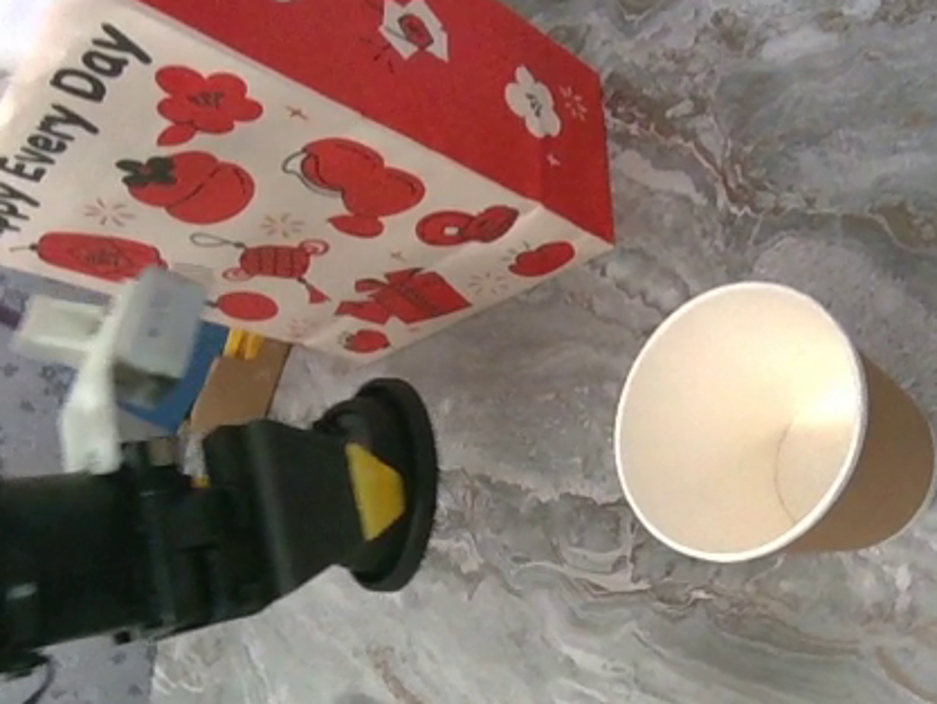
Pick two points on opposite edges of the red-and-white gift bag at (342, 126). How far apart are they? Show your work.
Actual size ≈ 26.9 cm
Endpoints: (19, 41), (610, 197)
Size in the image = √((610 - 19)² + (197 - 41)²) = 611 px
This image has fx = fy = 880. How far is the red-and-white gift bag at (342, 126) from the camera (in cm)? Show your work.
Depth = focal length × actual size / size in the image = 880 × 26.9 / 611 = 38.7 cm
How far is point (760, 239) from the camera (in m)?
0.386
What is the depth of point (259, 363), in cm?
66.4
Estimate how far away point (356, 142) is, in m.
0.360
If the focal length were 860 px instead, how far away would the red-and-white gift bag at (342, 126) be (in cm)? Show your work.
Depth = focal length × actual size / size in the image = 860 × 26.9 / 611 = 37.9 cm
